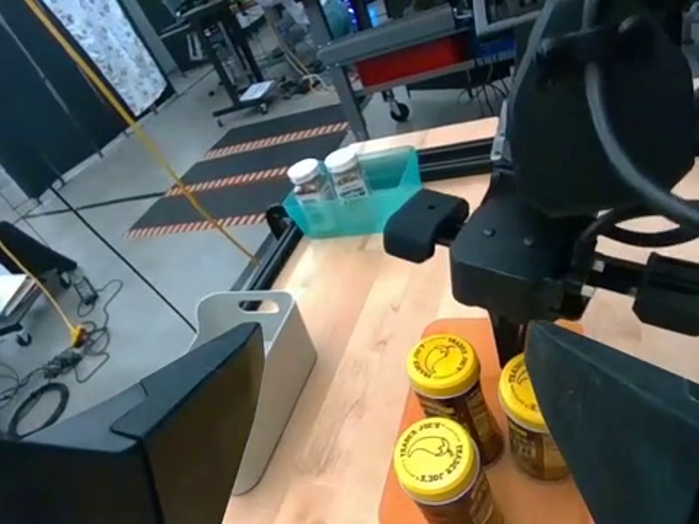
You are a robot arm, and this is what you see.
Operator: What is the Euclidean distance from the gripper fingertips to the yellow-lidded spice jar at 437,465 in centimeters? Digits only.
Robot: 19.0
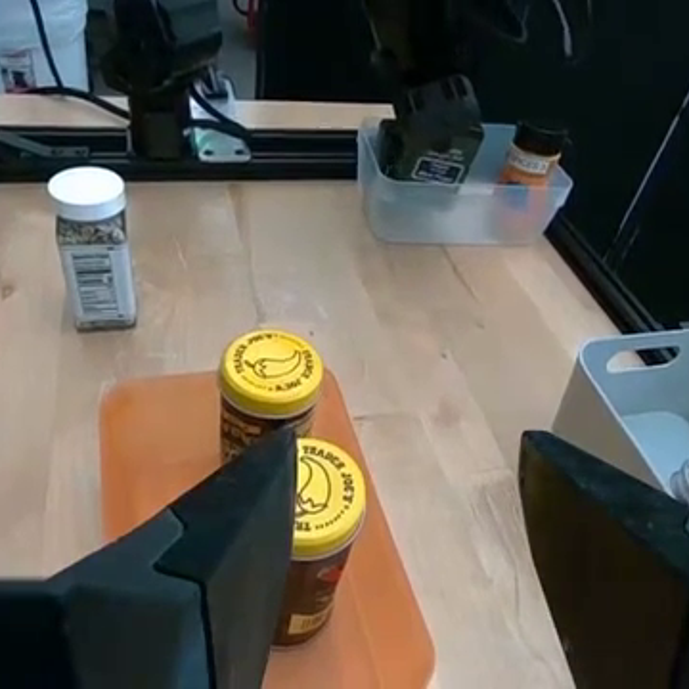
Operator: What is the Euclidean distance from the gripper fingertips to the orange tray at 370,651 in centimeters? Digits only.
Robot: 24.3
